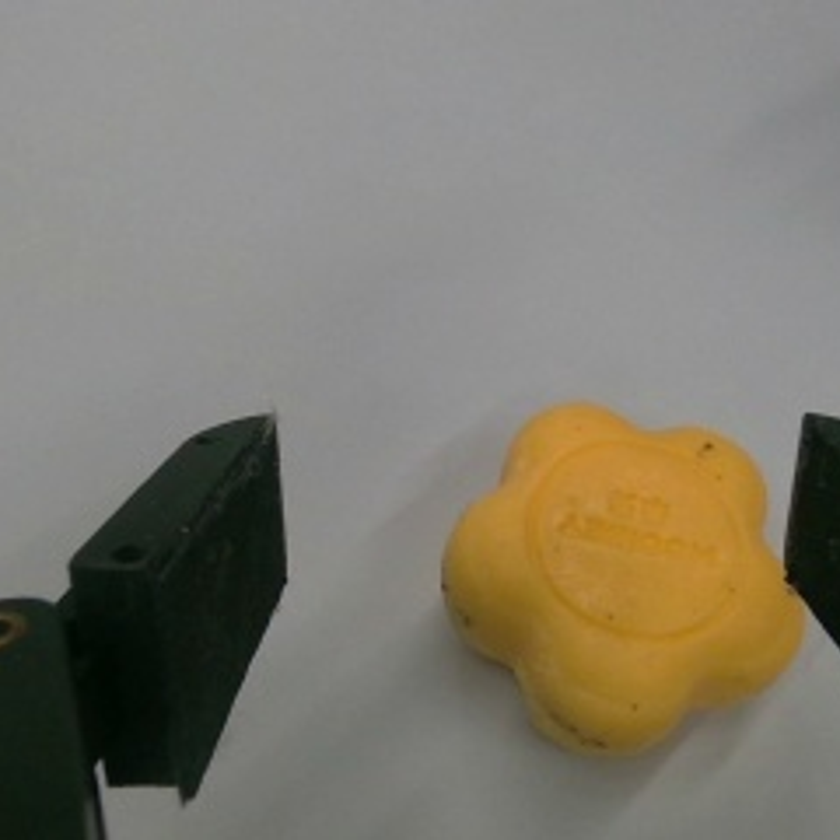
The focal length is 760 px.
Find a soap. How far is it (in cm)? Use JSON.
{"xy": [624, 586], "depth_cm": 12.8}
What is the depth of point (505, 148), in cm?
24.4
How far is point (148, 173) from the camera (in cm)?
23.3
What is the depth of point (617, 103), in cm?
25.9
